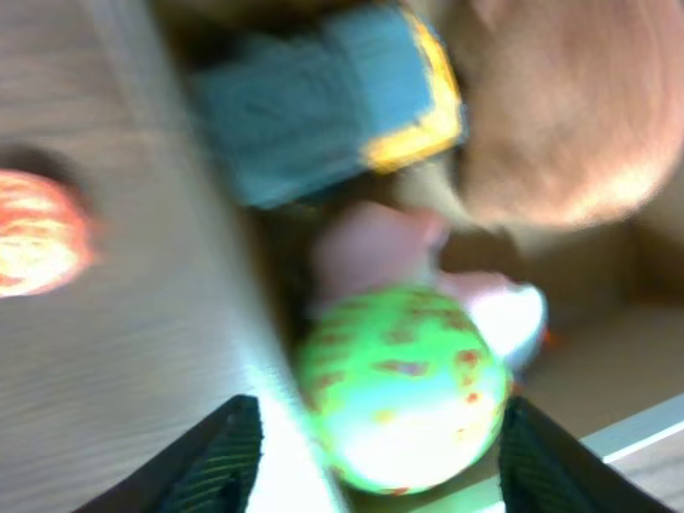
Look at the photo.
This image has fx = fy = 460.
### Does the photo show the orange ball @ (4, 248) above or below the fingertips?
Above

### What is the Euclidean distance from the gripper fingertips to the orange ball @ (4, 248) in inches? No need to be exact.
7 in

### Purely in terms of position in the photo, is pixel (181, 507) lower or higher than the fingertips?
Lower

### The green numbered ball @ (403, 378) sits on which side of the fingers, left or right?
Right

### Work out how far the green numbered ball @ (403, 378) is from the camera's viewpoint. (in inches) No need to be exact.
5 in

